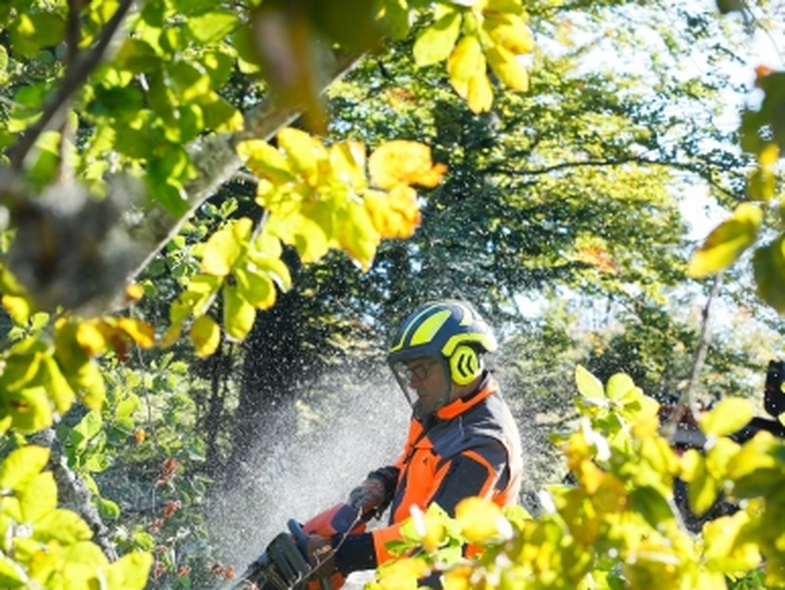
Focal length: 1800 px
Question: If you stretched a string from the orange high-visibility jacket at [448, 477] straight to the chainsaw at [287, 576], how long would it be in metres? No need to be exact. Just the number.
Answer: 0.5

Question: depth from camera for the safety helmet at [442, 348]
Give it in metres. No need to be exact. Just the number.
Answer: 4.8

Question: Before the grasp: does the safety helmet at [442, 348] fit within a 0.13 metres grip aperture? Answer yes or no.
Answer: no

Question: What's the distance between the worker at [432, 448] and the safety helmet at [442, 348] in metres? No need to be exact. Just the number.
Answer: 0.3

